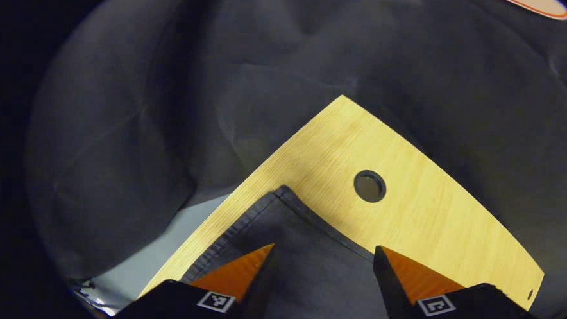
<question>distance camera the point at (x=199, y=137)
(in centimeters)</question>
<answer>75.6 cm.</answer>
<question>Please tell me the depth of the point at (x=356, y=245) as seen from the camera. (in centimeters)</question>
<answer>26.3 cm.</answer>
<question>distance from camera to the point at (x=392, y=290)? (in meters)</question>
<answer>0.079 m.</answer>
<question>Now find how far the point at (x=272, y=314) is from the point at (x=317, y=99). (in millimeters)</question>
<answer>613 mm.</answer>
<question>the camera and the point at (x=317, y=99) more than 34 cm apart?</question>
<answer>Yep.</answer>
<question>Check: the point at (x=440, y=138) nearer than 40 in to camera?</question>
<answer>Yep.</answer>
